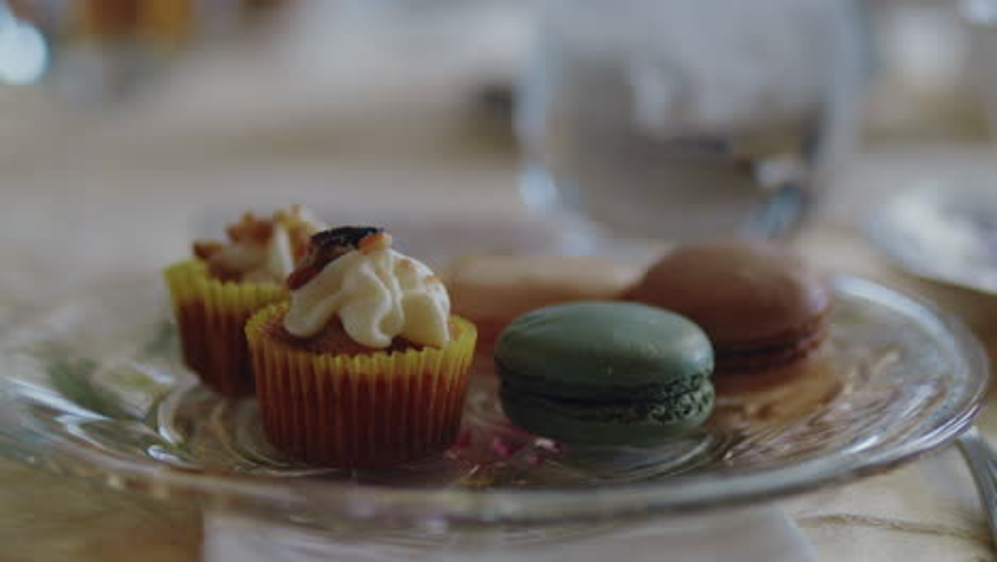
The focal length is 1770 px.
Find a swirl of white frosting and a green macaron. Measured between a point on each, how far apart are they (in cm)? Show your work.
Swirl of white frosting: at (373, 301), depth ≈ 35.5 cm
Green macaron: at (606, 373), depth ≈ 36.0 cm
Difference across the image ≈ 4.9 cm
Depth difference = 36.0 - 35.5 = 0.5 cm
Distance = √(difference across the image² + depth difference²) = √(4.9² + 0.5²) = 4.9 cm
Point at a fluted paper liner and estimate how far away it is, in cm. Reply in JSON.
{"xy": [358, 397], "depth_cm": 35.6}
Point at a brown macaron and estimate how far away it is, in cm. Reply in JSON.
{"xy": [742, 301], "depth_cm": 40.4}
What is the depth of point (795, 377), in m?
0.403
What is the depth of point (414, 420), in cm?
36.1
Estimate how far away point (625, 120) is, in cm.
53.2
